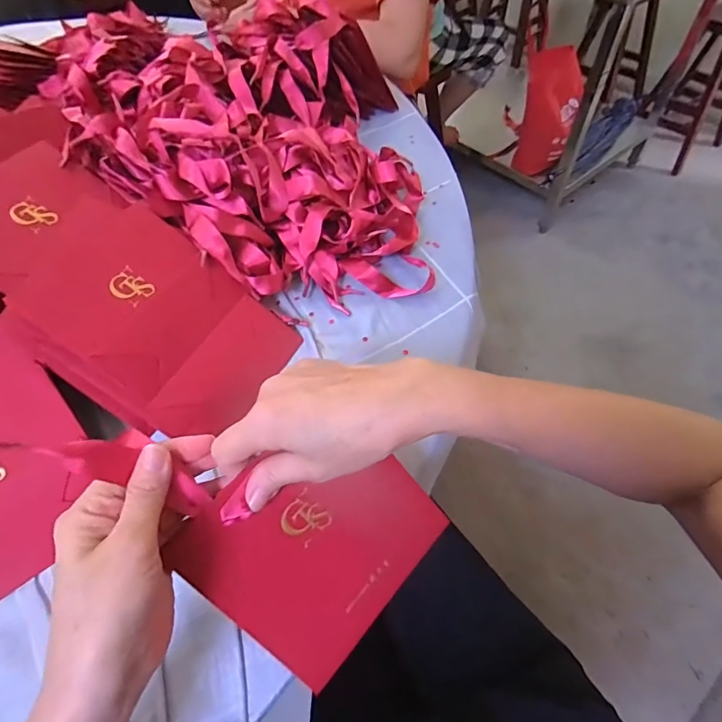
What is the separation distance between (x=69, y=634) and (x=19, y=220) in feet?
1.133

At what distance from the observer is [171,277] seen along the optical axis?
38.9 cm

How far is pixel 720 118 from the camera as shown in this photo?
72.24 inches

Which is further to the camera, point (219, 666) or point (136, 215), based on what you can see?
point (136, 215)

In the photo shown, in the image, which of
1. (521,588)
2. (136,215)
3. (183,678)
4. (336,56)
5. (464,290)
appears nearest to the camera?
(183,678)

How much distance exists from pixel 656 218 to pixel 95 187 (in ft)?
6.637

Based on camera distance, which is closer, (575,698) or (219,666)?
(219,666)

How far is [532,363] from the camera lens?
151.5cm

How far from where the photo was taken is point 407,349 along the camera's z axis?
42.1cm

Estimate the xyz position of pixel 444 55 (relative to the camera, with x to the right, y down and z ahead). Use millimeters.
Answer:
(257, -944, 1365)

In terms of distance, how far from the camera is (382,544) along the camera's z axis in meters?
0.306

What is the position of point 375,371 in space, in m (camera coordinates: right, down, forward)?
(0.008, 0.006, 0.243)

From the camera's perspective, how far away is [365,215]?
46.4 cm

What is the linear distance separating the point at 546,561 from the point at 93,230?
1.183 meters

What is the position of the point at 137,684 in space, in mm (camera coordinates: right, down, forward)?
(-104, 150, 205)

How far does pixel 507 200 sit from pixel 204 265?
165.6cm

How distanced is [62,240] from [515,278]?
1.500 m

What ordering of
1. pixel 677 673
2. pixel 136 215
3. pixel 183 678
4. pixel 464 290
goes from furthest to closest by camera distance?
1. pixel 677 673
2. pixel 464 290
3. pixel 136 215
4. pixel 183 678

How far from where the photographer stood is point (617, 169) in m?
1.841

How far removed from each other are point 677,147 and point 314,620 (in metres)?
2.257

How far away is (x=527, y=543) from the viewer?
1139mm

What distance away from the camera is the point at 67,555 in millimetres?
207

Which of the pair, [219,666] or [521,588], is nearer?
[219,666]
